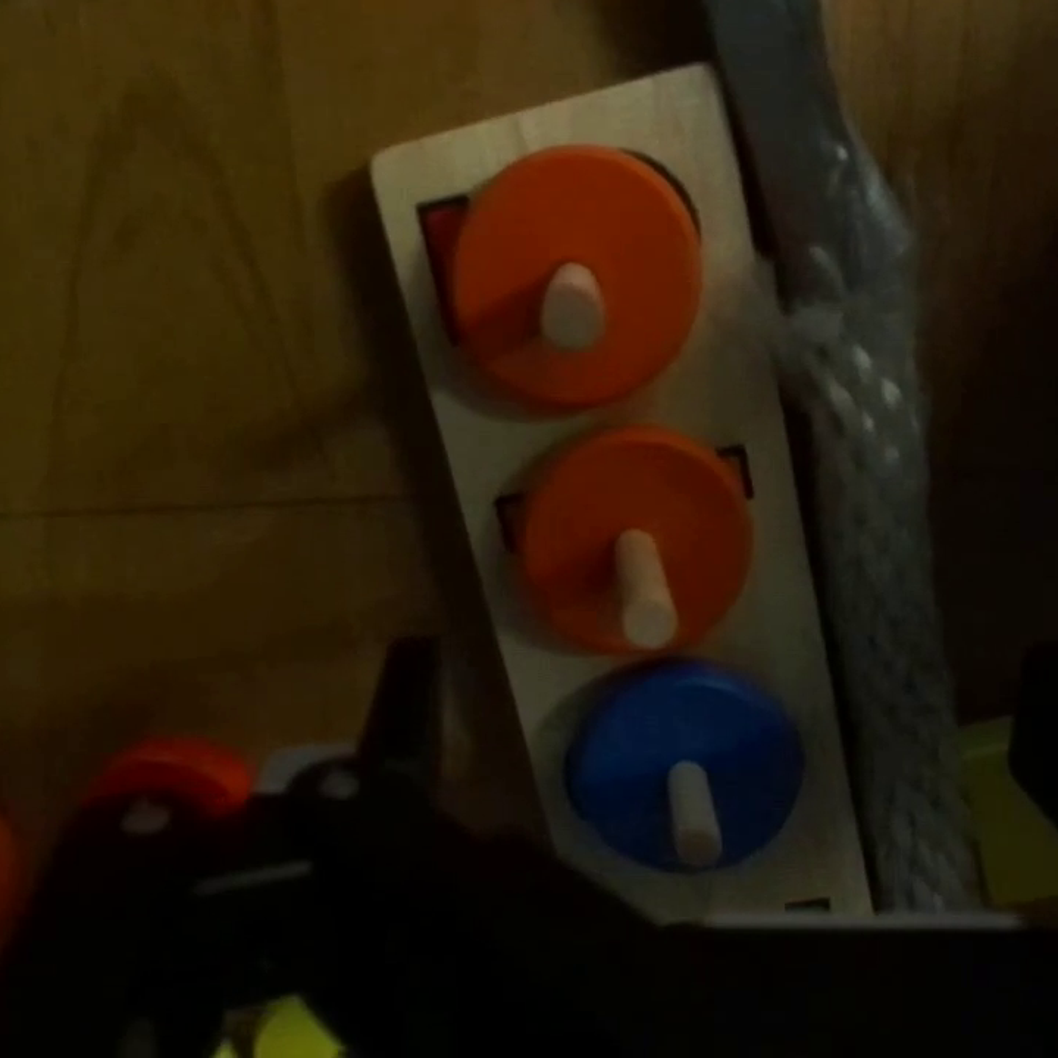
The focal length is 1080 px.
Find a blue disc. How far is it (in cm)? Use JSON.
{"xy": [679, 714], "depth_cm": 17.3}
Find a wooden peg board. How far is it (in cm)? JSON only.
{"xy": [711, 398], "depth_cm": 16.5}
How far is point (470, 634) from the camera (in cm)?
19.5
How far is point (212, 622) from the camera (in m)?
0.198
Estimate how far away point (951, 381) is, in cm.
17.6
